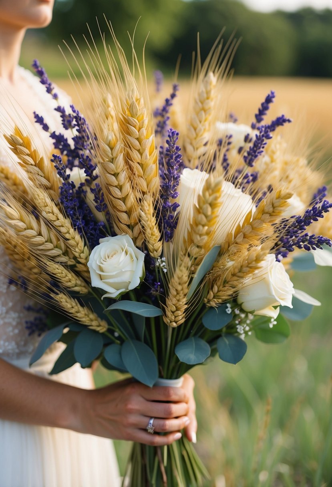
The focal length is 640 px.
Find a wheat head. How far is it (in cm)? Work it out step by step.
Location: (200, 121)
Edge pixels: (190, 167), (210, 71)
Size in pixels = sqrt((210 - 190)^2 + (167 - 71)^2) = 98 px
True size ≈ 11.5 cm
Distance = focal length * true size / size in pixels = 640 * 11.5 / 98 = 75.1 cm
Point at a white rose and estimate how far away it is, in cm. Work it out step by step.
Location: (227, 209)
Edge pixels: (179, 198), (252, 212)
Size in pixels = sqrt((252 - 179)^2 + (212 - 198)^2) = 74 px
True size ≈ 7.9 cm
Distance = focal length * true size / size in pixels = 640 * 7.9 / 74 = 68.3 cm
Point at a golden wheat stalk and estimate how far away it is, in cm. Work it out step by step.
Location: (140, 142)
Edge pixels: (130, 90), (151, 196)
Size in pixels = sqrt((151 - 130)^2 + (196 - 90)^2) = 108 px
True size ≈ 11.1 cm
Distance = focal length * true size / size in pixels = 640 * 11.1 / 108 = 65.8 cm
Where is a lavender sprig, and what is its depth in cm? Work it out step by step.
Location: (171, 184)
Edge pixels: (167, 241), (174, 130)
Size in pixels = sqrt((174 - 167)^2 + (241 - 130)^2) = 111 px
True size ≈ 11.6 cm
Distance = focal length * true size / size in pixels = 640 * 11.6 / 111 = 66.9 cm
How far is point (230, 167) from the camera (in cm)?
76.0
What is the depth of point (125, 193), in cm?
65.9
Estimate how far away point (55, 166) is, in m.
0.682
